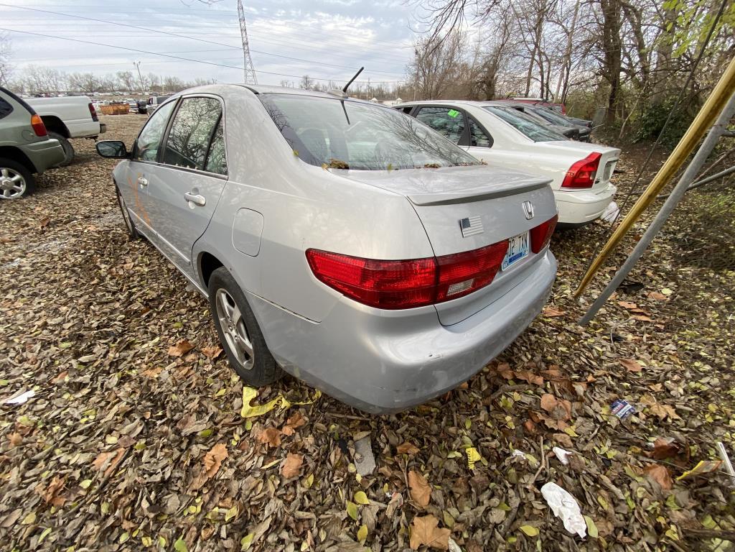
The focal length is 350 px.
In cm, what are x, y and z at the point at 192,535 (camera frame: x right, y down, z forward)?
(-77, 113, 153)

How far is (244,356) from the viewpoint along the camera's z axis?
2.19 meters

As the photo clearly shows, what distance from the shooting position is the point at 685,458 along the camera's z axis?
1.83m

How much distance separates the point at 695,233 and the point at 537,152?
7.22 feet

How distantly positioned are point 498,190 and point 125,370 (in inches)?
103

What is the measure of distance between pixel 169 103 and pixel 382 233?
271 cm

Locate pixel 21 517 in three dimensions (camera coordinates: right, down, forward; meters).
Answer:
(-1.56, 1.08, 1.58)

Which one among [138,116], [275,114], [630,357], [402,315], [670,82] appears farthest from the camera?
[138,116]

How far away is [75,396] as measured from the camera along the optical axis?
221 centimetres

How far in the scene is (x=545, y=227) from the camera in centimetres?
199

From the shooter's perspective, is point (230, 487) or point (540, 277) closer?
point (230, 487)

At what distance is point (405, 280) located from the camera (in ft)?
4.23

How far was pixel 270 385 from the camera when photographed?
2.22m

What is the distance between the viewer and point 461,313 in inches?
59.8

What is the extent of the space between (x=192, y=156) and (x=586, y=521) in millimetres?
2998

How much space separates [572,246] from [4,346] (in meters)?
5.61

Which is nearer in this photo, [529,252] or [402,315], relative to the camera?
[402,315]

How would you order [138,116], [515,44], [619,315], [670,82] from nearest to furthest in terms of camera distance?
[619,315]
[670,82]
[515,44]
[138,116]

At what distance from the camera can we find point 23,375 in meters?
2.37

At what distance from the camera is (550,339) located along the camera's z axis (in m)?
2.75

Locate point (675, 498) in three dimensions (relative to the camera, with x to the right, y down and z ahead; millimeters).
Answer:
(1457, 1050, 1654)

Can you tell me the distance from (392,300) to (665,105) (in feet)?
40.9

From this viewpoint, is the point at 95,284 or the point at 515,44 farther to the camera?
the point at 515,44
